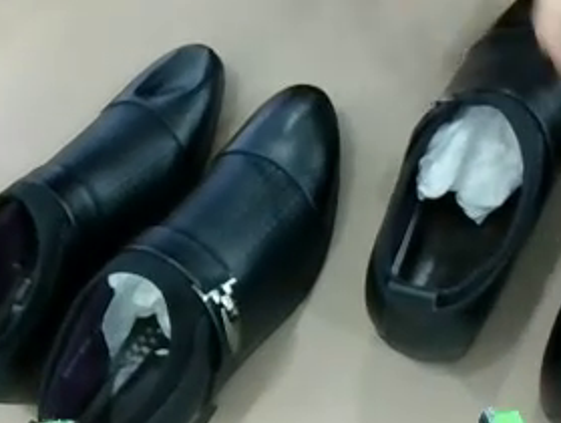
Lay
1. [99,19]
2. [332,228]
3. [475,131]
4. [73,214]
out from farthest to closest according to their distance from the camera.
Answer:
[99,19] → [332,228] → [73,214] → [475,131]

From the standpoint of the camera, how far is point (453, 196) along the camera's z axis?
0.39 m

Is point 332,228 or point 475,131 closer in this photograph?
point 475,131

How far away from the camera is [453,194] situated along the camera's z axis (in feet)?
1.28

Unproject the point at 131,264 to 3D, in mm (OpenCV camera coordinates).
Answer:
(-77, 27, 371)

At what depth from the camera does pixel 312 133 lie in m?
0.44

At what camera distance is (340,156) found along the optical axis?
0.45 metres

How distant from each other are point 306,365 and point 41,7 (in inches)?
15.33

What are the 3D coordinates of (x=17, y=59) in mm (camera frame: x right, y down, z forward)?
(-222, -129, 581)

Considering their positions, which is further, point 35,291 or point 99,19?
point 99,19

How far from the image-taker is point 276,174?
42.5cm

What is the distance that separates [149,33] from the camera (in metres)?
0.55

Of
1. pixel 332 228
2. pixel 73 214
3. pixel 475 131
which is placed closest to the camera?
pixel 475 131

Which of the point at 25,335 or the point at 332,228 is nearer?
the point at 25,335

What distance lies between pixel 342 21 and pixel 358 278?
0.19m

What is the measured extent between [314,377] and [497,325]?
0.365ft

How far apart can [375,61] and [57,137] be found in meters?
0.24

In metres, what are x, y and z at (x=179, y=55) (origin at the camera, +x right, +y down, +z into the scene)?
(-0.069, -0.108, 0.494)

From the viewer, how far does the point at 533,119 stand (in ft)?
1.14

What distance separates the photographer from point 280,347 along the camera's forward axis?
434 mm

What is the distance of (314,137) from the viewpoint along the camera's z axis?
0.44 metres

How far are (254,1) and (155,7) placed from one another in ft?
0.27

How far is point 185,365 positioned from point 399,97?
0.750ft
